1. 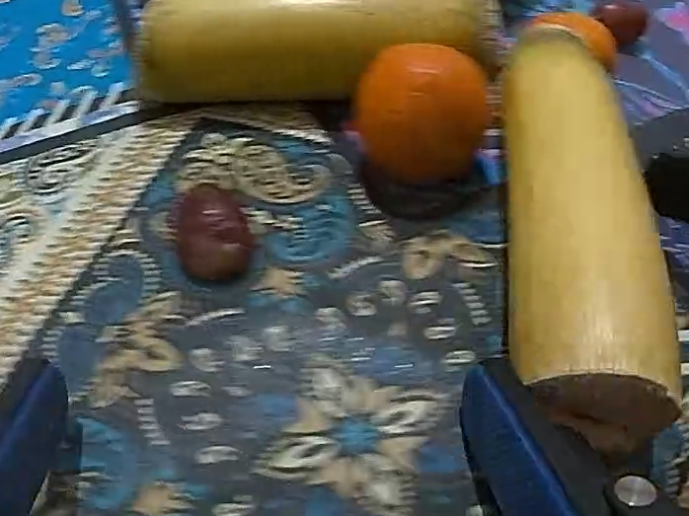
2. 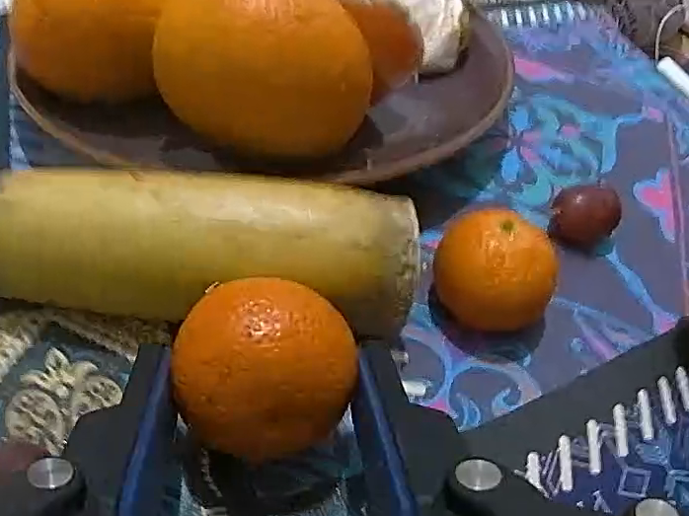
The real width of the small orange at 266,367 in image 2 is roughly 4 cm.
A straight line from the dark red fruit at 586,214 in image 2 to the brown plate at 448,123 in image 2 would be 6 cm long.
